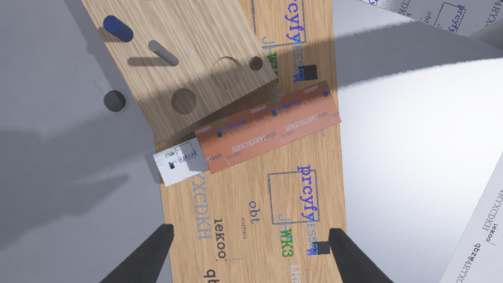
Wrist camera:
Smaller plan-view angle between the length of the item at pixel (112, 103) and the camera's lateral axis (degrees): 50
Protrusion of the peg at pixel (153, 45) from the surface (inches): 2.1
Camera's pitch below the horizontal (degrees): 85
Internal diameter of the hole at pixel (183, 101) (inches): 1.1
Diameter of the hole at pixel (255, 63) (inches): 0.6
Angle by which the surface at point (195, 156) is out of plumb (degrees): 90
